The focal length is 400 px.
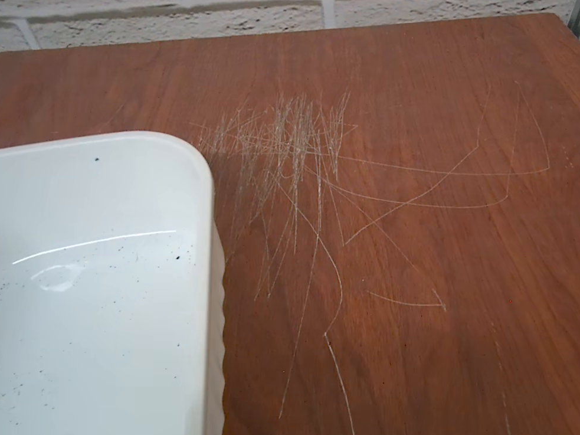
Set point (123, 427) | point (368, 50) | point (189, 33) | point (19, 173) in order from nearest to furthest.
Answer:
point (123, 427) < point (19, 173) < point (368, 50) < point (189, 33)

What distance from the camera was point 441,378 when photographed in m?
0.176

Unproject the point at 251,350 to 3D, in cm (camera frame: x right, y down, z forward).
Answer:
(-1.8, 6.2, 20.1)

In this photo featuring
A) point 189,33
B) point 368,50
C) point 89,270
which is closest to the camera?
point 89,270

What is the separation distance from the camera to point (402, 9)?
41.0 centimetres

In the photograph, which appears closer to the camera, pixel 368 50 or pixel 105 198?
pixel 105 198

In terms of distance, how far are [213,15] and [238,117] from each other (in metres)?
0.150

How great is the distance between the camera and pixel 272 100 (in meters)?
0.338

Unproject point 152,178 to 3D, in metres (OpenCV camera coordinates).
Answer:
(-0.070, -0.018, 0.229)

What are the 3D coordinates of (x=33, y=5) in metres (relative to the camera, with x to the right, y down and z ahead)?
(-0.227, -0.179, 0.427)

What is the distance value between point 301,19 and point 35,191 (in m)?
0.296

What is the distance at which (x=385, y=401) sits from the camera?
0.174 m

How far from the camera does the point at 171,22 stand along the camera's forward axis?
431 mm

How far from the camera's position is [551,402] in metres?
0.159

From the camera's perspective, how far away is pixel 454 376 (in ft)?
0.574

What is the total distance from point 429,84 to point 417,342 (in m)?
0.220

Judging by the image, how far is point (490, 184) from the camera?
0.247 m

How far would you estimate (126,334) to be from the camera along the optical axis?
0.712ft

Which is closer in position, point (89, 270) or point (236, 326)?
point (236, 326)

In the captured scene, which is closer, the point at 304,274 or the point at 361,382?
the point at 361,382

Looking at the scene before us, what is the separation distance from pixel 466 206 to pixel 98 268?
0.219m

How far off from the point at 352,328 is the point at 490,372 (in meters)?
0.071

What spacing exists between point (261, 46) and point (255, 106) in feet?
0.292
